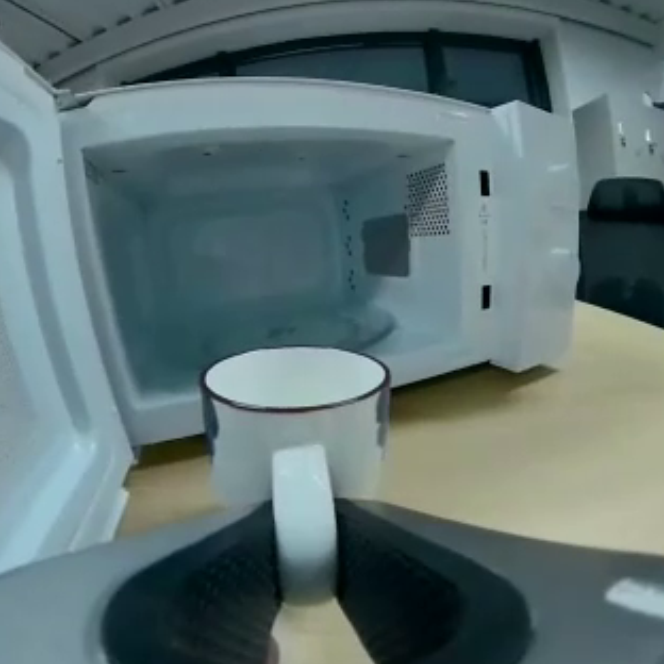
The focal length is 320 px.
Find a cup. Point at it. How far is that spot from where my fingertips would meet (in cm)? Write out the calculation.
Where the fingertips would meet: at (314, 498), depth ≈ 11.0 cm
Cup: at (294, 420), depth ≈ 10.3 cm
Ahead = object depth - fingertip depth = 10.3 - 11.0 = -0.7 cm
Right of the fingertips ≈ -0.7 cm
Down from the fingertips ≈ -3.1 cm
Total distance = sqrt(ahead^2 + right^2 + down^2) = sqrt((-0.7)^2 + (-0.7)^2 + (-3.1)^2) = 3.3 cm
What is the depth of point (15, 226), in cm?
11.7
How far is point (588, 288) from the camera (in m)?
1.040
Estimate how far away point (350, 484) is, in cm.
11.5
